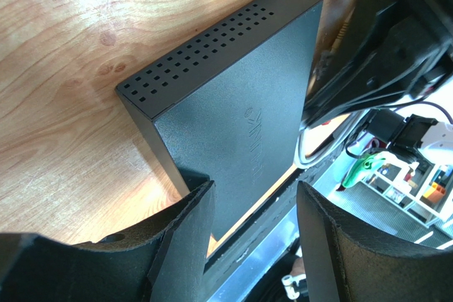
Question: How far must the fingertips go to be at the black box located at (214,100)?
Answer: Approx. 2 inches

